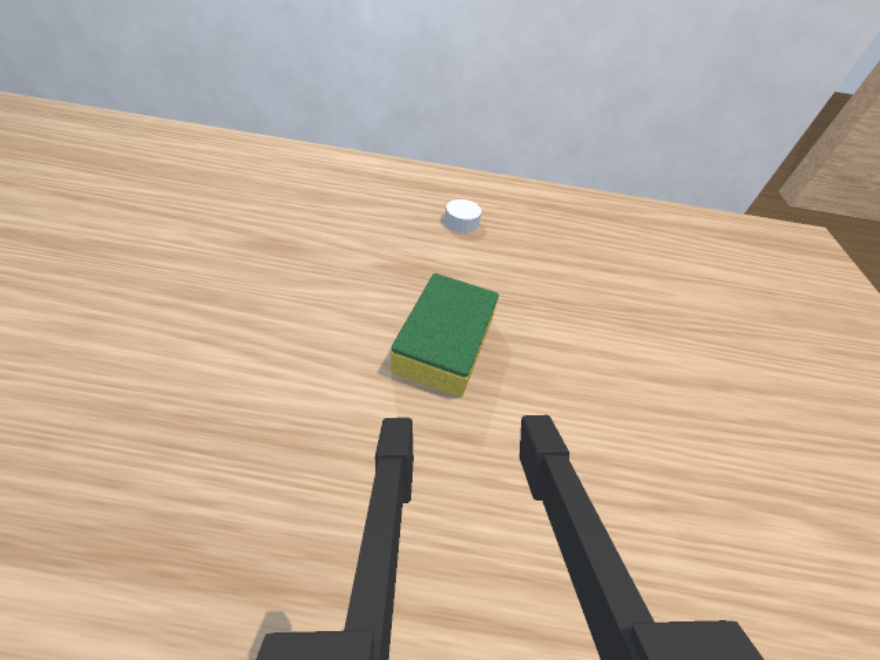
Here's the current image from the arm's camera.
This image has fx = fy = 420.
**Question:** Hey, is the cap within 20 cm of your fingertips right now?
**Answer:** nope

**Question:** The gripper should point straight at the spot at pixel 66,596. How far must it move in each in-plane direction (centimeters)? Use signs: + is right and down.
**Answer:** [-21.3, +13.9]

**Question:** Is the separation between the sponge and the tool tip below 40 cm?
**Answer:** yep

**Question:** Find the depth of the spot at pixel 66,596. [centimeters]
**Answer:** 23.4

**Question:** Is the spot at pixel 220,296 sitting left or right of the fingertips?
**Answer:** left

**Question:** Robot, how far forward along the gripper's axis is the spot at pixel 220,296 from your fingertips (centimeters)?
**Answer:** 27.1

